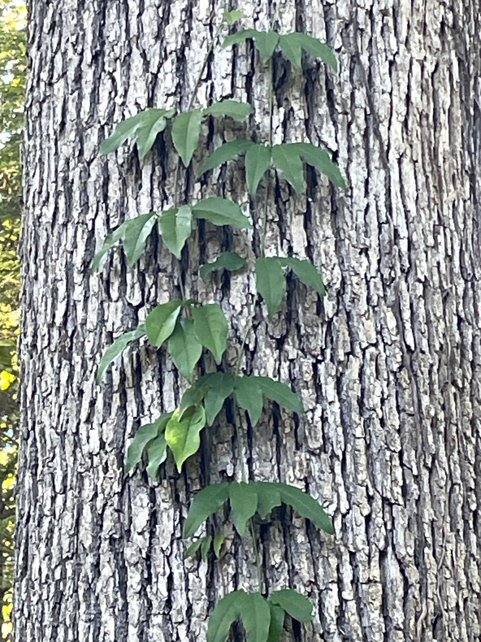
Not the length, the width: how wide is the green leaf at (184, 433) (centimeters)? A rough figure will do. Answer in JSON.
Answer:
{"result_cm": 5}
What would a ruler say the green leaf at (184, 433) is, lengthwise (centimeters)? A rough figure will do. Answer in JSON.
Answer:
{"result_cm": 10}
